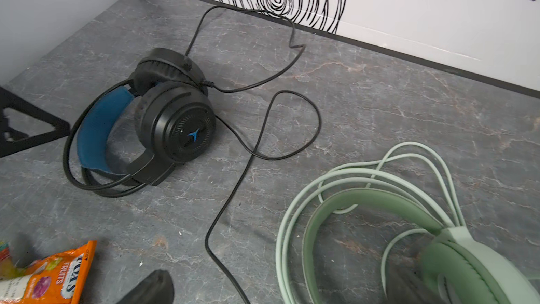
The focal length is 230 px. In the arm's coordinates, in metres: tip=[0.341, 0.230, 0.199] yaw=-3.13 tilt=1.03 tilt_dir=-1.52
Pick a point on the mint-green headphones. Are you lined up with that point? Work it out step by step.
Mint-green headphones: at (490, 285)
Spot straight below the gripper: (285, 292)
Gap right in the picture: about 0.150 m
Gap up in the picture: about 0.000 m
Picture right, in the arm's axes = (cos(yaw), sin(yaw)) = (cos(-3.13), sin(-3.13)) = (-1.000, -0.012)
Picture up, in the arm's axes = (-sin(yaw), cos(yaw)) = (0.012, -1.000)
Move = gap right * picture right + gap up * picture up = 0.150 * (-1.000, -0.012) + 0.000 * (0.012, -1.000) = (-0.150, -0.002) m
Target = tip + move = (0.341, 0.230) + (-0.150, -0.002) = (0.191, 0.228) m
Distance to move = sqrt((-0.150)^2 + (-0.002)^2) = 0.150 m
Lined up (within 0.02 m)? 0.150 >= 0.02, so no
